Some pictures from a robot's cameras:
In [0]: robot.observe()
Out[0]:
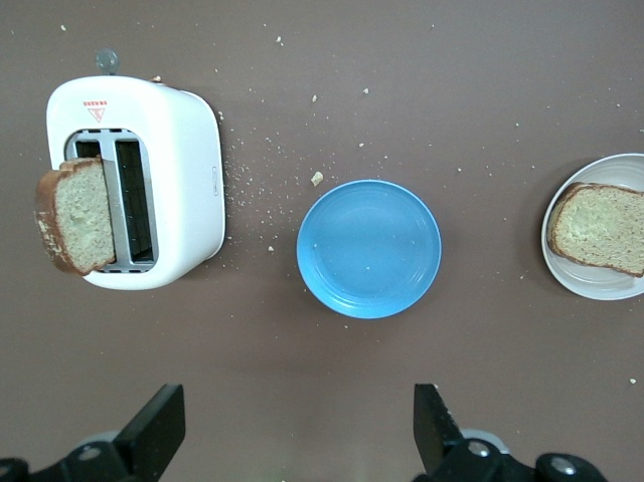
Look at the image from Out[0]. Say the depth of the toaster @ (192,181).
43.2cm
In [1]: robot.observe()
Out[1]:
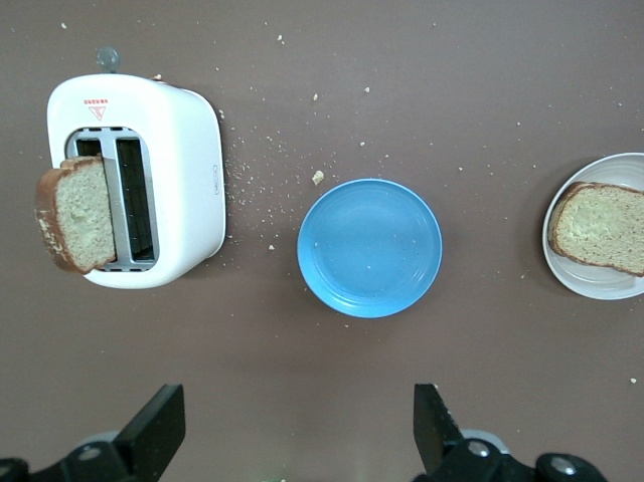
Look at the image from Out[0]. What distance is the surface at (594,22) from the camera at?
47.7cm
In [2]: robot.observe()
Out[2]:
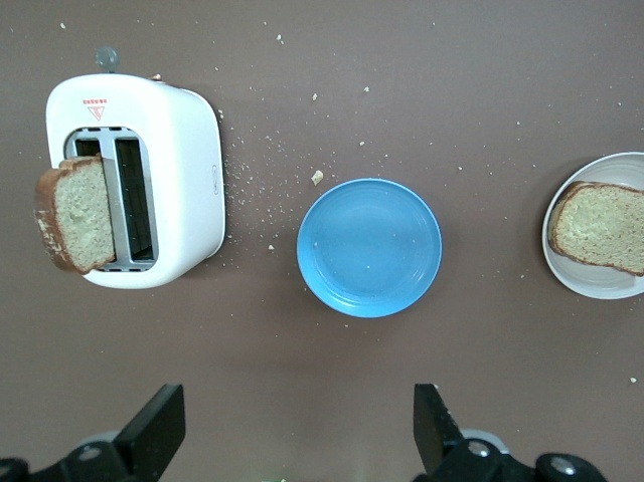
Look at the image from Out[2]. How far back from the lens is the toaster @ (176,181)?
40.1cm
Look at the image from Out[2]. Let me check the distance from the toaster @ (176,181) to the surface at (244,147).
15.6cm
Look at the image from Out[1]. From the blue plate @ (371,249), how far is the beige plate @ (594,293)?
32.1cm
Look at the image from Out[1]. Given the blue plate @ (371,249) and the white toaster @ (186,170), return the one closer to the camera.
the white toaster
